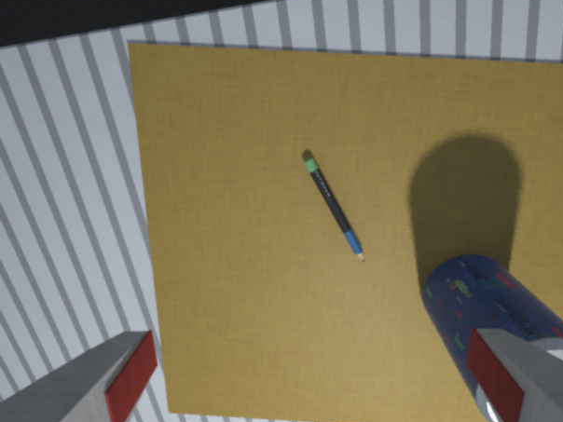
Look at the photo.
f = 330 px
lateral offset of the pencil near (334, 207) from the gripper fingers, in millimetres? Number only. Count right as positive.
+22
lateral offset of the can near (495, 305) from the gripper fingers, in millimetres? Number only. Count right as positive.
+122
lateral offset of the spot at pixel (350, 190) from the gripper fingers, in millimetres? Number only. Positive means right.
+35
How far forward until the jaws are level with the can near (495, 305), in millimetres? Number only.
103
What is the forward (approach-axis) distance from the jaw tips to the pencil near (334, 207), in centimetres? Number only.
16.6
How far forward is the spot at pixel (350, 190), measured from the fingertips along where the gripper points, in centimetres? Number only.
17.3
